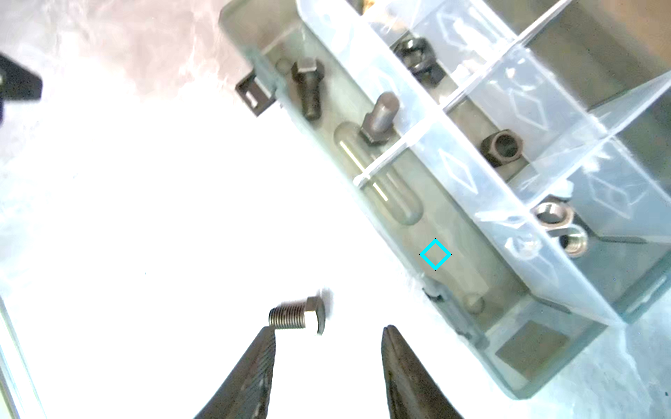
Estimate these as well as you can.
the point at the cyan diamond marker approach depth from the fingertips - 8.6 centimeters
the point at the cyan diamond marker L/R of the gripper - right
